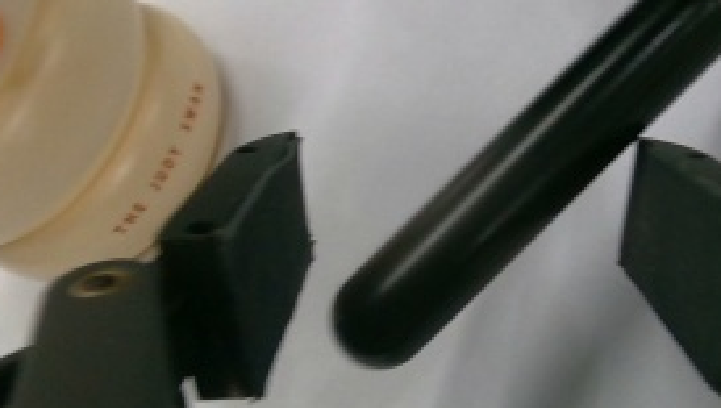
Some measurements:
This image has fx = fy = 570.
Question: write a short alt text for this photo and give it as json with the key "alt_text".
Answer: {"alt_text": "close-up of a shiny black rod between dark gripper jaws on a pale surface, beside a cream round object with red lettering"}

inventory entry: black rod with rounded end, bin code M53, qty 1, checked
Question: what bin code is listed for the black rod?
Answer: the bin code listed is M53.

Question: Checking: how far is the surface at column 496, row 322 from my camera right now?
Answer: 13.5 cm from the camera.

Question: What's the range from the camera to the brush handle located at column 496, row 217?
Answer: Somewhere near 8.2 cm.

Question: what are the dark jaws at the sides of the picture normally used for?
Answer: gripping and picking things up

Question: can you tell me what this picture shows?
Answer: a glossy black rod with a rounded end lies on a pale surface between two dark gripper jaws, with a cream-coloured round object with red lettering at the upper left.

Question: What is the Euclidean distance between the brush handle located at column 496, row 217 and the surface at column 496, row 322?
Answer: Around 6.1 cm, point to point.

